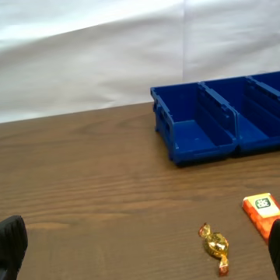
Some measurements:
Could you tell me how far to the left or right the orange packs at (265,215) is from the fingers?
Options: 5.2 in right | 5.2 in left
5.2 in right
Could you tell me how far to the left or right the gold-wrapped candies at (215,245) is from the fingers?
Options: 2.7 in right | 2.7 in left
2.7 in right
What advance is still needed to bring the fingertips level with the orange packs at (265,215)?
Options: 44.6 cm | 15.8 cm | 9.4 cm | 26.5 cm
15.8 cm
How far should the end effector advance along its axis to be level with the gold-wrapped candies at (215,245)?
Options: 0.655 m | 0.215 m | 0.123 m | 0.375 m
0.123 m
